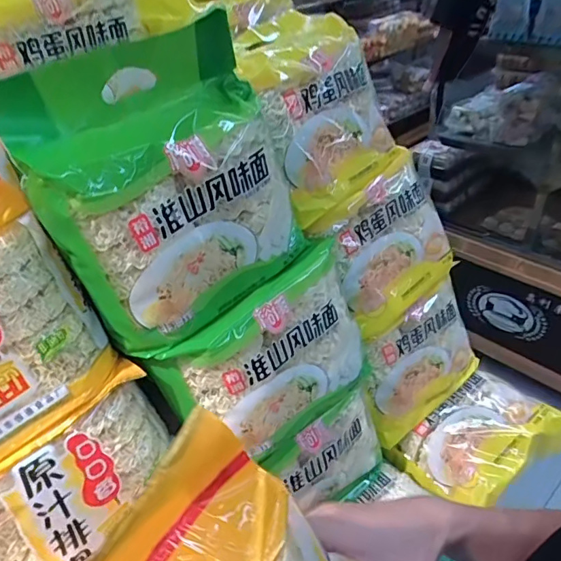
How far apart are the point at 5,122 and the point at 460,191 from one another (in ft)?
5.31

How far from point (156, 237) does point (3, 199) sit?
116 millimetres

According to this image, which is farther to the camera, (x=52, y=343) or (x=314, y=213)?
(x=314, y=213)

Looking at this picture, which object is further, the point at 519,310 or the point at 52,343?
the point at 519,310

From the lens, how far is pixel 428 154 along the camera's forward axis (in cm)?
165.9

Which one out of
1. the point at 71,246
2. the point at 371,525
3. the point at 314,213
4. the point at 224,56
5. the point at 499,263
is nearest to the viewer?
the point at 371,525

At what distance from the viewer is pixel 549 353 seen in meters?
1.63

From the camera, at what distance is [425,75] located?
7.471 ft

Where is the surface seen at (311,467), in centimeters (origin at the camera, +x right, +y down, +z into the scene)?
(3.4, 20.4, 49.7)

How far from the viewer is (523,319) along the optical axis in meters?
1.66

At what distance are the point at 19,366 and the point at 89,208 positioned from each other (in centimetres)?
13.4

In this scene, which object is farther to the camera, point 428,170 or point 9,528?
point 428,170

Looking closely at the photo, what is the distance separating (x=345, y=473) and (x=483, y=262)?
4.329 feet

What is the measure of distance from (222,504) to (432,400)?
0.49 meters

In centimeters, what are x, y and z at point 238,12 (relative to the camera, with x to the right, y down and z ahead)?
(-5.3, -33.2, 60.2)

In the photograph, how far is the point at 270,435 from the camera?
45.4 cm

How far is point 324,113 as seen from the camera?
0.53m

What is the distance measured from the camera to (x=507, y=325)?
1.71 metres

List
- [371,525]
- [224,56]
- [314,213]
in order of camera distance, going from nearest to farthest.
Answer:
[371,525] → [224,56] → [314,213]

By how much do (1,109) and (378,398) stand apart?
0.50 m

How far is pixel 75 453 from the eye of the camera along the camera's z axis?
362 millimetres

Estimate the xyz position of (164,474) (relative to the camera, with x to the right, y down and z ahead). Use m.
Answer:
(-0.046, 0.076, 0.177)

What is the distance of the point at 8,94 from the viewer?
1.094 feet
